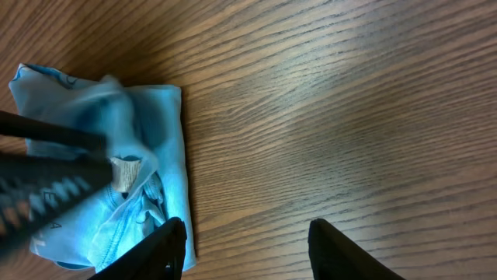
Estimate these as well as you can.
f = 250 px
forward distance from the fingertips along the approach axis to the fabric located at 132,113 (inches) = 4.3
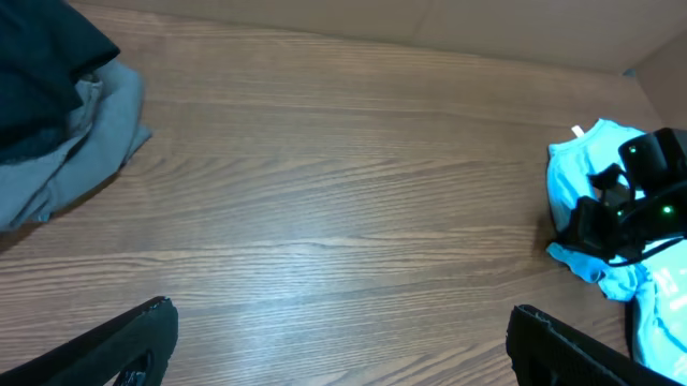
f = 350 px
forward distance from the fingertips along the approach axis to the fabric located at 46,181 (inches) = 9.4
